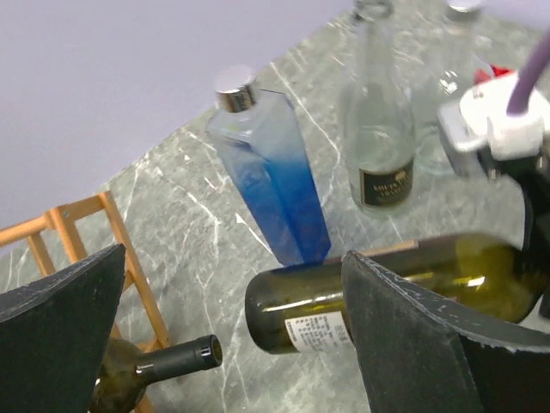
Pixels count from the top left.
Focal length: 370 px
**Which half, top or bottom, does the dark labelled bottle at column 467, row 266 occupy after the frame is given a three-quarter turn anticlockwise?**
bottom

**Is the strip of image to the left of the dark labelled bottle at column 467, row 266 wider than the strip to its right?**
yes

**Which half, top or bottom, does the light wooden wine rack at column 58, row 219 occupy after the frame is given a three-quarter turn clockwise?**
bottom

